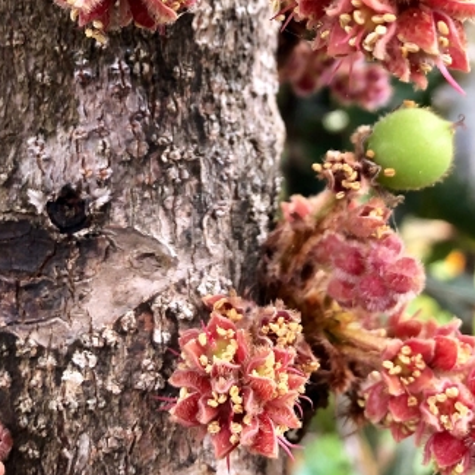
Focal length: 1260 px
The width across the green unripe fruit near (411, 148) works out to 1.5 centimeters.
